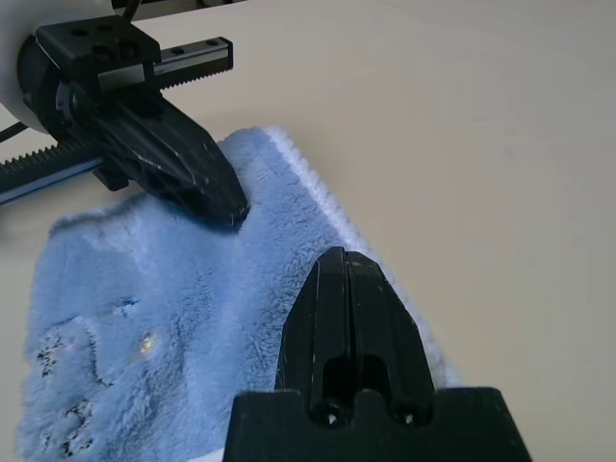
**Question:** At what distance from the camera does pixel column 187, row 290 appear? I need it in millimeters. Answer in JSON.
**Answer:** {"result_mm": 144}

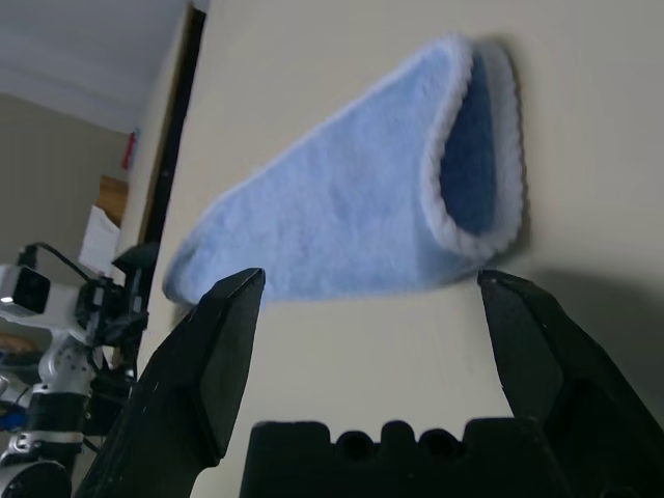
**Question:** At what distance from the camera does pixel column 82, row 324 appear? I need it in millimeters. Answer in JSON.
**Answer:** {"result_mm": 443}

